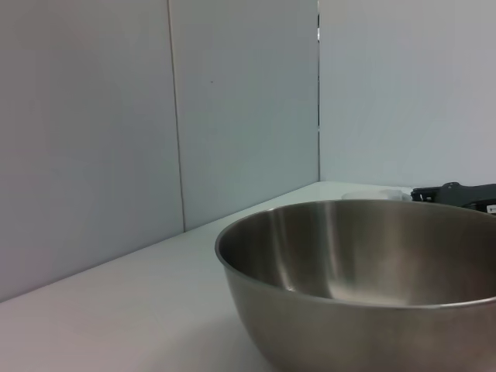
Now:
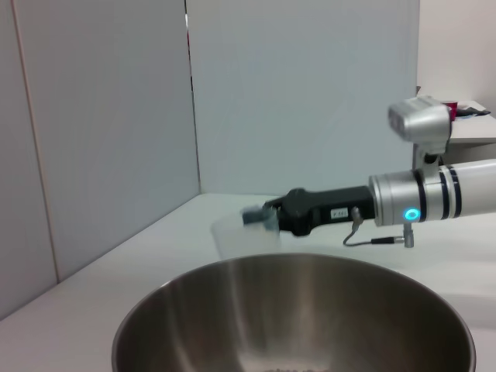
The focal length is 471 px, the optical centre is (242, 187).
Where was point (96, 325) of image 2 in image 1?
[211, 260]
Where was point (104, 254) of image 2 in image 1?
[224, 217]
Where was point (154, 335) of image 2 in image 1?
[255, 248]
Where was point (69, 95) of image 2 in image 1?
[208, 73]
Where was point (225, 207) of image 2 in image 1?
[340, 194]
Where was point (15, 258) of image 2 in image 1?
[154, 201]
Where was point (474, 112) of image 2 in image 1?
out of view
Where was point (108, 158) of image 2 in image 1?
[235, 133]
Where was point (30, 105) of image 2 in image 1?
[177, 77]
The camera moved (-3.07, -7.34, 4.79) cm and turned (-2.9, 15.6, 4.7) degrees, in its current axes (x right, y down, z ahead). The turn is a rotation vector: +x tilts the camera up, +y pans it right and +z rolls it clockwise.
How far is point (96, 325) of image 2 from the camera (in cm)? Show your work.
In image 1: (211, 260)
Lens distortion: small
Corrected for the turn = (211, 260) rotated by (2.9, -15.6, -4.7) degrees = (83, 247)
Parallax in y = 247 - 325 = -78 px
Pixels from centre = 247 - 187 = 60 px
Depth = (focal length * move down - pixels from centre * move ahead) / parallax = (471 * (-7.34) - 60 * 4.79) / (-78) = (-3457.14 - 287.4) / (-78) = -3744.54 / (-78) = 48.0 cm
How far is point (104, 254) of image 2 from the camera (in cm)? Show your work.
In image 1: (224, 217)
Lens distortion: small
Corrected for the turn = (224, 217) rotated by (2.9, -15.6, -4.7) degrees = (93, 201)
Parallax in y = 201 - 254 = -53 px
Pixels from centre = 201 - 187 = 14 px
Depth = (focal length * move down - pixels from centre * move ahead) / parallax = (471 * (-7.34) - 14 * 4.79) / (-53) = (-3457.14 - 67.06) / (-53) = -3524.2 / (-53) = 66.5 cm
